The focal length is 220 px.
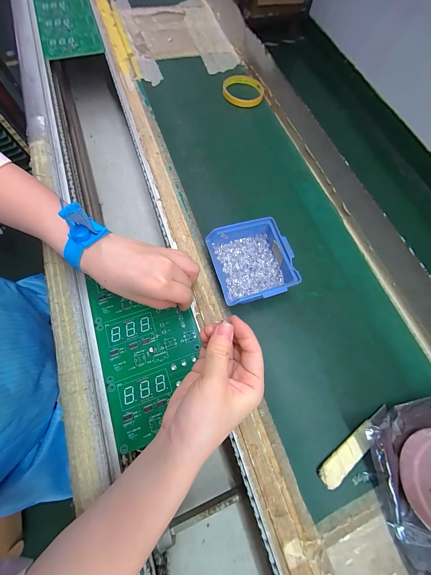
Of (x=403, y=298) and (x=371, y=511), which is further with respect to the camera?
(x=403, y=298)

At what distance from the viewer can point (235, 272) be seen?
298mm

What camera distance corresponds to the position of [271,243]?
0.31 meters

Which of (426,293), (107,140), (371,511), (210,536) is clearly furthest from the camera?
(107,140)

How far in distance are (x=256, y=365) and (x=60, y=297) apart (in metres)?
0.26

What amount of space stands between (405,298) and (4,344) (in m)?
0.49

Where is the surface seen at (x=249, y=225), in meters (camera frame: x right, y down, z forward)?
(0.046, -0.082, 0.290)

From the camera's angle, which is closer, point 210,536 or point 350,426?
point 350,426

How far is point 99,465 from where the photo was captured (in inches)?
9.06

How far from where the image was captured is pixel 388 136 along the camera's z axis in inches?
58.21

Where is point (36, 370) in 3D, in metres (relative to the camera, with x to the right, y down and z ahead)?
(-0.213, 0.099, 0.258)

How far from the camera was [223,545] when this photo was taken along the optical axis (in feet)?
0.98

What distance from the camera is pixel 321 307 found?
0.998 feet

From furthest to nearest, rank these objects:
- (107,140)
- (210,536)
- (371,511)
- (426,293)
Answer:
(107,140) > (210,536) > (426,293) > (371,511)

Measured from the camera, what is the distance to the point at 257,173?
1.231ft

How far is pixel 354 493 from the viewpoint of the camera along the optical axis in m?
0.23

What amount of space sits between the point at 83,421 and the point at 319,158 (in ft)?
1.65

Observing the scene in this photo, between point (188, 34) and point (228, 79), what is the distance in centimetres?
21.7

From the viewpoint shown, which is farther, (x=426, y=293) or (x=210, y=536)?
(x=210, y=536)

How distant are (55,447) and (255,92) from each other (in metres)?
0.74

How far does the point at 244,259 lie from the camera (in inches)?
12.12

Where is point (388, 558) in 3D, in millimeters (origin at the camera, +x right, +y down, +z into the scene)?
(175, 274, 220)

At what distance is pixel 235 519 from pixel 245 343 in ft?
0.99
